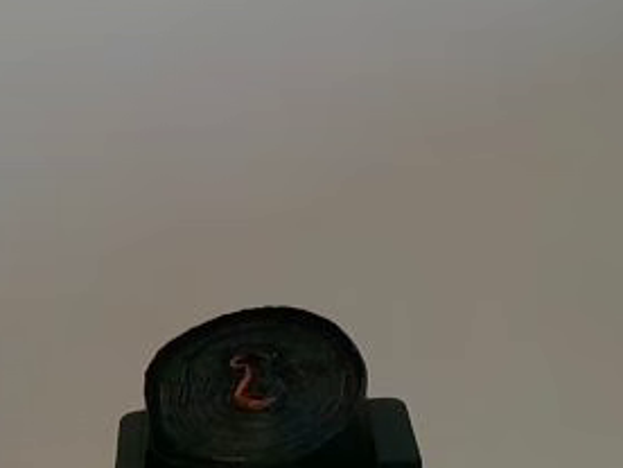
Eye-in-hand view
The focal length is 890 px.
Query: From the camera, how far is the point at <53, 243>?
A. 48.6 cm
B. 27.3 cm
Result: A
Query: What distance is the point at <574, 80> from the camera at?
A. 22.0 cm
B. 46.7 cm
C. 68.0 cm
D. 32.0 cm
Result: B
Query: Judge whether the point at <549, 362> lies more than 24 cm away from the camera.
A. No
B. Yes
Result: B
